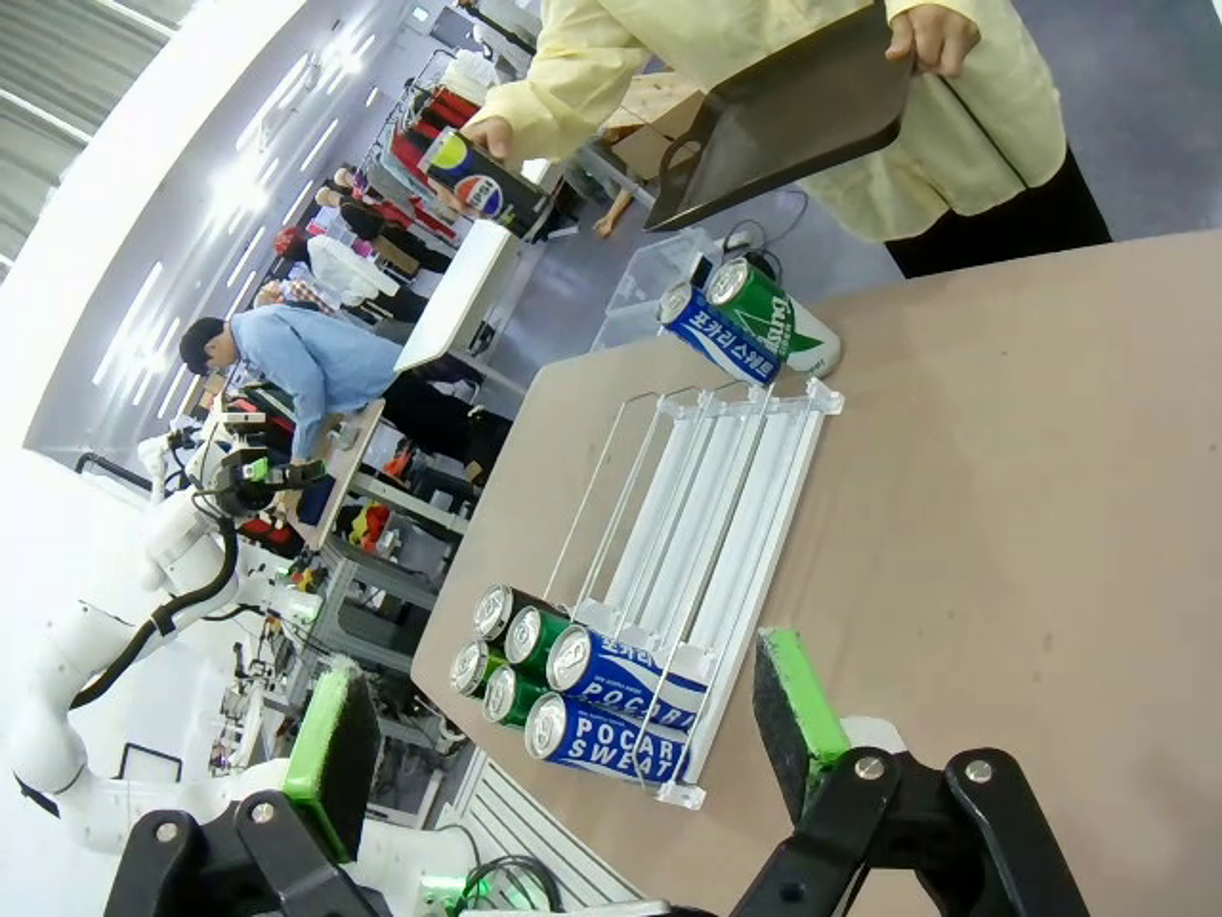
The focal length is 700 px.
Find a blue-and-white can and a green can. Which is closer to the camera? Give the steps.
Blue-and-white can: at (684, 314), depth ≈ 63.8 cm
Green can: at (510, 696), depth ≈ 55.3 cm
Compare the depths: 55.3 < 63.8
Closer: green can
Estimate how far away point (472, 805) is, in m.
1.045
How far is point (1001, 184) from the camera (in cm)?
60.9
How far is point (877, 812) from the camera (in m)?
0.087
